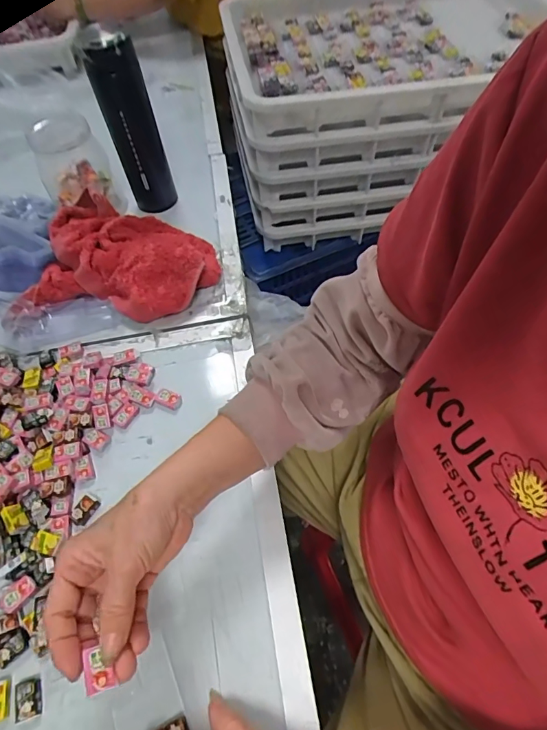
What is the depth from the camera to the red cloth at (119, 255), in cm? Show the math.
Edges: (38, 279), (220, 279)
Physical span across the view: about 23.7 cm
Apparent span = 220 - 38 = 182 px
Focal length: about 440 px
Distance from the camera = focal length * physical span / apparent span = 440 * 23.7 / 182 = 57.3 cm
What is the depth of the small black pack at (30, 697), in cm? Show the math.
Edges: (27, 678), (28, 720)
Physical span across the view: about 3.3 cm
Apparent span = sqrt((28 - 27)^2 + (720 - 678)^2) = 42 px
Distance from the camera = focal length * physical span / apparent span = 440 * 3.3 / 42 = 34.6 cm
